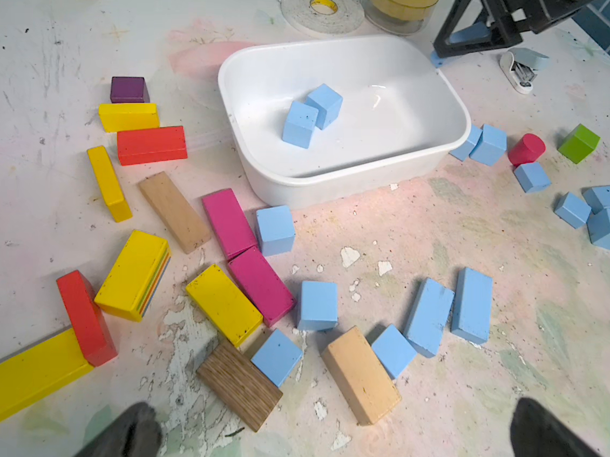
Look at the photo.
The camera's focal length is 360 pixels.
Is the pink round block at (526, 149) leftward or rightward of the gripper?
right
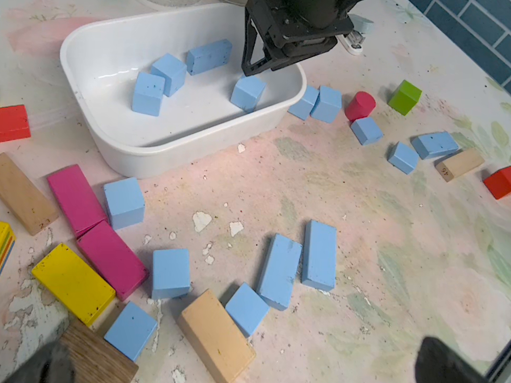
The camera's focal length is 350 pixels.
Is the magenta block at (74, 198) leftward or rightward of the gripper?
left
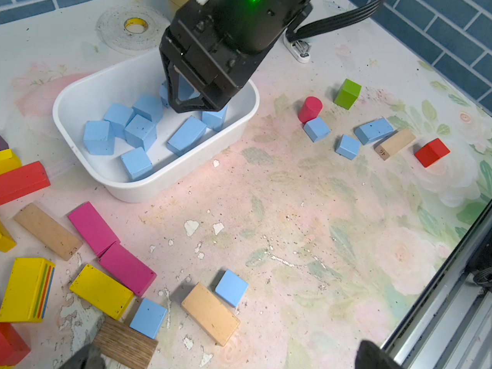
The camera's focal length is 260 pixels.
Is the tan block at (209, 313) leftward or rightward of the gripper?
left
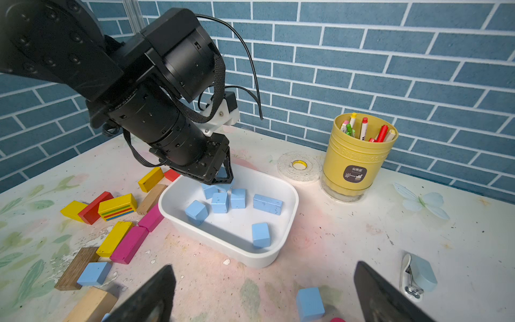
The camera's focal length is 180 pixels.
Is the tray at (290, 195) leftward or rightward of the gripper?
right
